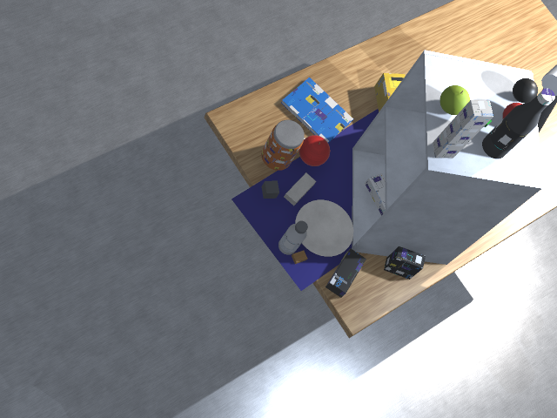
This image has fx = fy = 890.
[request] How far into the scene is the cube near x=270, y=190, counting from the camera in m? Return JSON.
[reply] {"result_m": 2.34}
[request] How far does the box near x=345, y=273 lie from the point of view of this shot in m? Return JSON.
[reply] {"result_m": 2.30}
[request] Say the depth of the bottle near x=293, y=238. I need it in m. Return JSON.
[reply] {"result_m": 2.23}
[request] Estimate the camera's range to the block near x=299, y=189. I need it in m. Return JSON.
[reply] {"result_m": 2.38}
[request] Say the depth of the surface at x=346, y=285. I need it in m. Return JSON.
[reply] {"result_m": 2.29}
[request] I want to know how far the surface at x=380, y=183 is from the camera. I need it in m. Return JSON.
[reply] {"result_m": 2.42}
